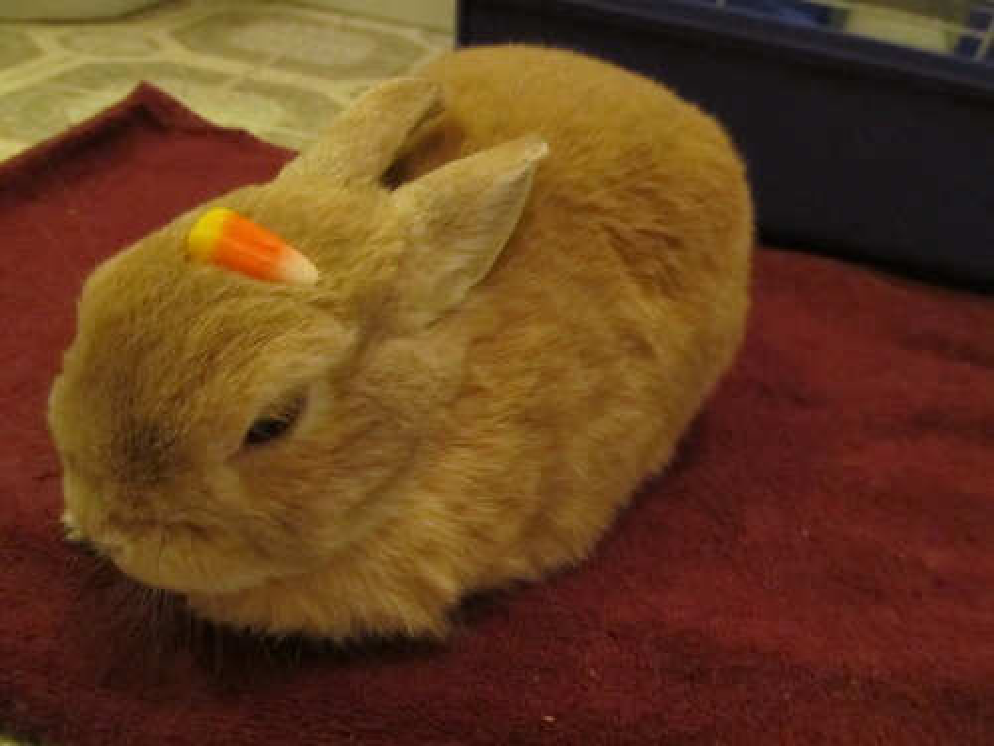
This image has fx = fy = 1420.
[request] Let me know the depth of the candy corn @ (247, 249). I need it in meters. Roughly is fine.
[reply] Approximately 0.23 m.
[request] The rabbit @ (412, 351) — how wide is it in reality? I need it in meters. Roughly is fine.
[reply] 0.09 m wide.
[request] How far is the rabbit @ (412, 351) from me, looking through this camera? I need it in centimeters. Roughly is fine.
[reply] Its depth is about 25 cm.
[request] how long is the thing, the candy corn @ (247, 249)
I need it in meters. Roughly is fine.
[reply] Around 0.02 m, longest side.
